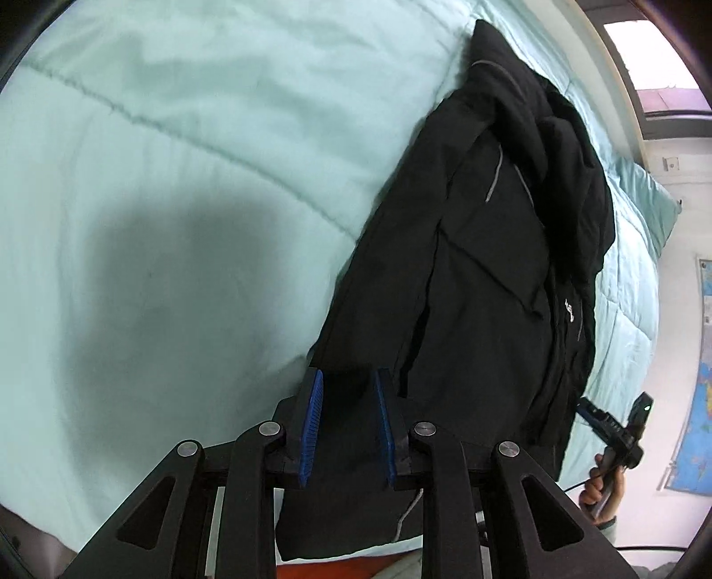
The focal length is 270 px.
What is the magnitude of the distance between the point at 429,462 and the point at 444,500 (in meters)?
0.018

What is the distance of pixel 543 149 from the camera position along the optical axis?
8.43 inches

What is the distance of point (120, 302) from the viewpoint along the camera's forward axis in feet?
0.307

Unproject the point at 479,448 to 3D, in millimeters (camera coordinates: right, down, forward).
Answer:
(40, 45, 70)

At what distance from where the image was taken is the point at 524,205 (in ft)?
0.788

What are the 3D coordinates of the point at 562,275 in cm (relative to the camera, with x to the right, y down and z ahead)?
(28.2, -3.5, 28.8)

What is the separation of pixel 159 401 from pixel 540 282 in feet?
1.119

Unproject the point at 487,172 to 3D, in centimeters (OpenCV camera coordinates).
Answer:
(12.3, -11.8, 20.7)

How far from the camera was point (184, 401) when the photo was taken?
0.109 m

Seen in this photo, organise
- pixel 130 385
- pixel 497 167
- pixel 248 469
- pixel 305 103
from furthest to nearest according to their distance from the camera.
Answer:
pixel 497 167 > pixel 305 103 > pixel 130 385 > pixel 248 469

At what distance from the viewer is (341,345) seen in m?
0.138

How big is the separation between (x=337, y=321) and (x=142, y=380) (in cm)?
10.4

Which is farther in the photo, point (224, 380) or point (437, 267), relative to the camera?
point (437, 267)

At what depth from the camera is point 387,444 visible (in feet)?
0.245

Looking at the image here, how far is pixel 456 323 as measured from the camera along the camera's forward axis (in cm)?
17.6

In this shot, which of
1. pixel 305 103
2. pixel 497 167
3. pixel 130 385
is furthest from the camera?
pixel 497 167

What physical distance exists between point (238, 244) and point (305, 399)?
78 mm

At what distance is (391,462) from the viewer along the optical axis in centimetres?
6.9

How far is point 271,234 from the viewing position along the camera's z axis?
13.0 centimetres

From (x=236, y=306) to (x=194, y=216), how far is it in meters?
0.048

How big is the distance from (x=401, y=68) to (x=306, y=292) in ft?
0.715

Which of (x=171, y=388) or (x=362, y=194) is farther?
(x=362, y=194)

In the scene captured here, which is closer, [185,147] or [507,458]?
[507,458]
